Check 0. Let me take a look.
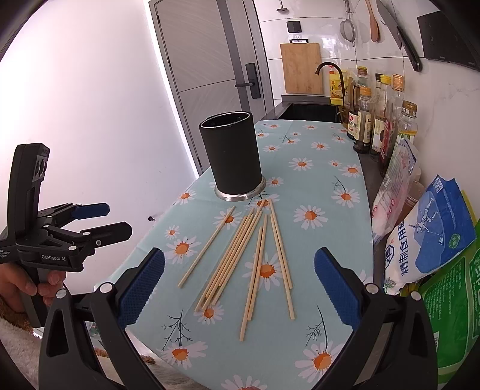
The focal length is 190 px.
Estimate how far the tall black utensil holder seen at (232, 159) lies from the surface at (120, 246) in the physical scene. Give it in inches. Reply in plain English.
They're about 59 in apart.
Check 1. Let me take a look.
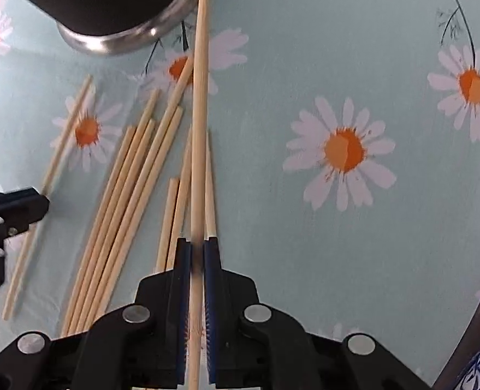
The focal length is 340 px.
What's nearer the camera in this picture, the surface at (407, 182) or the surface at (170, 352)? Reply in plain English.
The nearer one is the surface at (170, 352).
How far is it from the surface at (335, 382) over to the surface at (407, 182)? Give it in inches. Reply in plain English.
Looks like 5 in.
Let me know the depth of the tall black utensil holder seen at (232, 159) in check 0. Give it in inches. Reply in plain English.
Estimated at 15 in.
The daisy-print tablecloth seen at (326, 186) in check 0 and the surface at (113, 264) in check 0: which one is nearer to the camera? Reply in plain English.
The daisy-print tablecloth seen at (326, 186) in check 0 sits closer.
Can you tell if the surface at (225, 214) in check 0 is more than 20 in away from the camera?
no
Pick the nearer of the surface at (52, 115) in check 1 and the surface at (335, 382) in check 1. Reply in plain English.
The surface at (335, 382) in check 1 sits closer.
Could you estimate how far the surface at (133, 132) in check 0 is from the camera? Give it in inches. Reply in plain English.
I'd say 51 in.
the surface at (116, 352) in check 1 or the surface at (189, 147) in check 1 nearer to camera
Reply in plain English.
It looks like the surface at (116, 352) in check 1 is nearer.
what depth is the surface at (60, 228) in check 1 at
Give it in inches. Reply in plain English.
8 in, roughly.
